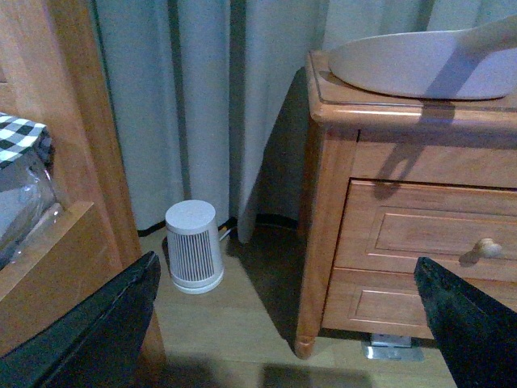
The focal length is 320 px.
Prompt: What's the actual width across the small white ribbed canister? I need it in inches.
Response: Roughly 4.8 inches.

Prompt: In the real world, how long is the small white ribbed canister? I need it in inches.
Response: Roughly 8.9 inches.

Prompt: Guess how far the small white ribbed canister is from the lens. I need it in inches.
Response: Roughly 28.8 inches.

